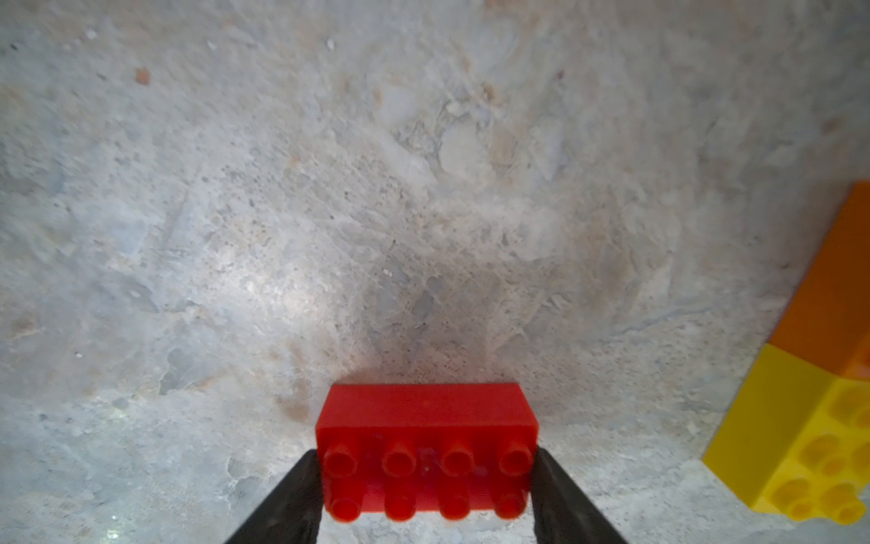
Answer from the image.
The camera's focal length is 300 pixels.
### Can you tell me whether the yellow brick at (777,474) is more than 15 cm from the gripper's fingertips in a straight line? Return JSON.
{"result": false}

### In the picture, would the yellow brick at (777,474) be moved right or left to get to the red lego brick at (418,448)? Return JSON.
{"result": "left"}

